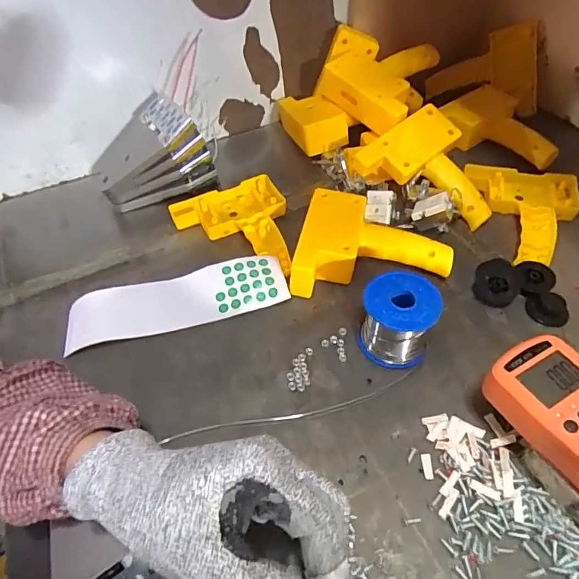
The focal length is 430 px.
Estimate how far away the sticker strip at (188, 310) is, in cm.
43.1
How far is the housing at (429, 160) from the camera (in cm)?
51.3
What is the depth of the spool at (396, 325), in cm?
37.6
